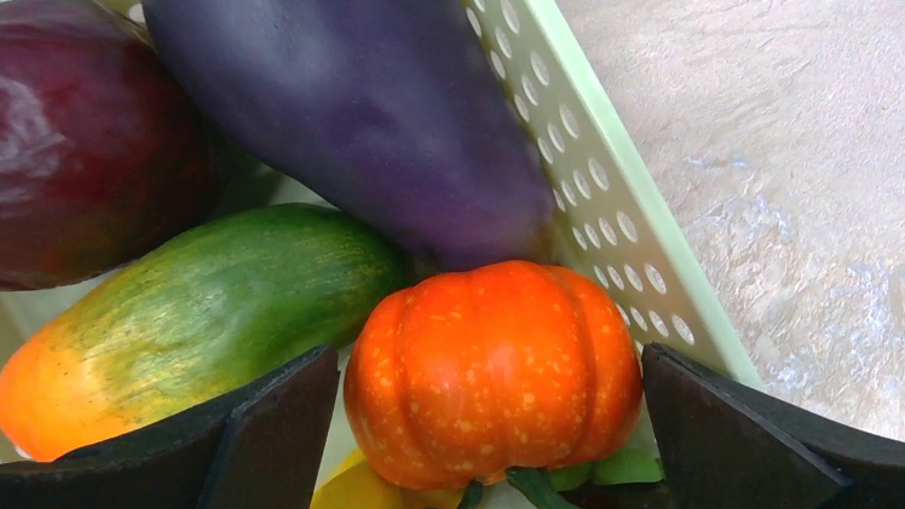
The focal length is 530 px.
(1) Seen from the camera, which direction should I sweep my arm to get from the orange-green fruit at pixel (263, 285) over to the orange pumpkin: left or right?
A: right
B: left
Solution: A
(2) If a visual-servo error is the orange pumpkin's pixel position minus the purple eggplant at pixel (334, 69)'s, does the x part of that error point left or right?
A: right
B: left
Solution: A
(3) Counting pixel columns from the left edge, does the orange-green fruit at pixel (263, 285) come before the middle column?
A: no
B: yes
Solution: B
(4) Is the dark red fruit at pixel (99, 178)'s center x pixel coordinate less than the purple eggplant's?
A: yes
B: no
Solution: A
